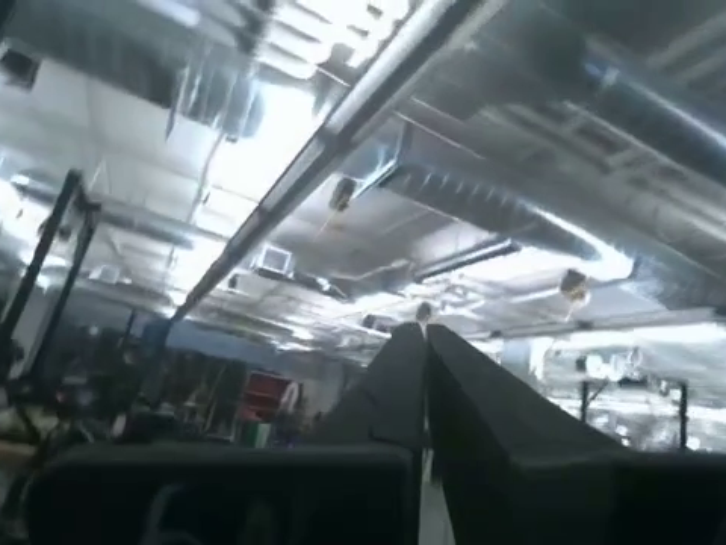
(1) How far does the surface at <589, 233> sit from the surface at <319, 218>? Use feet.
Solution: About 6.1 feet.
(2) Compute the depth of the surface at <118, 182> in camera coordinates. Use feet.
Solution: About 12.2 feet.
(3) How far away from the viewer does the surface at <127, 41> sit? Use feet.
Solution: About 8.2 feet.
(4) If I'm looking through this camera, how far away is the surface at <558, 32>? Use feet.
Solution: About 6.7 feet.
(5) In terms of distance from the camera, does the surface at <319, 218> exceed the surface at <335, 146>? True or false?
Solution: True.
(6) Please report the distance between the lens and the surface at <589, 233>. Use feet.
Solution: About 10.3 feet.
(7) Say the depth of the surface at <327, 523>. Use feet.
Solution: About 0.1 feet.
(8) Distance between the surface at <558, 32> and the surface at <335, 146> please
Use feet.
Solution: About 4.0 feet.
